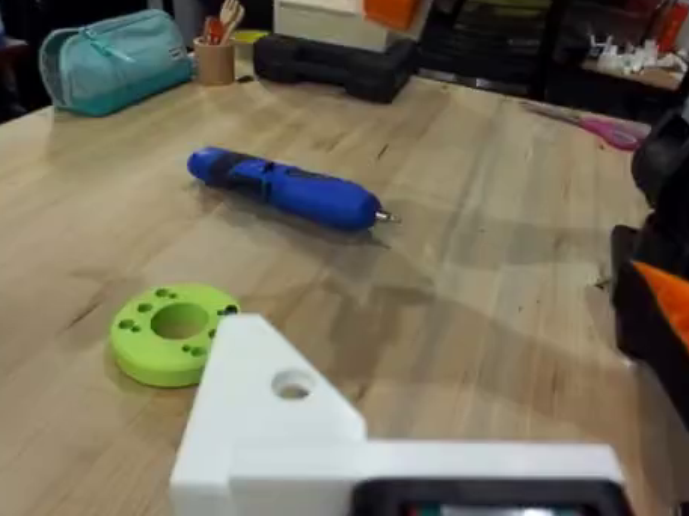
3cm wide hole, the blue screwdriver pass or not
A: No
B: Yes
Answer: A
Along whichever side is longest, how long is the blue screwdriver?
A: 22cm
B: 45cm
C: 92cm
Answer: A
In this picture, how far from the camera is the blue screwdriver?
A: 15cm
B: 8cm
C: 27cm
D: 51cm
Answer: D
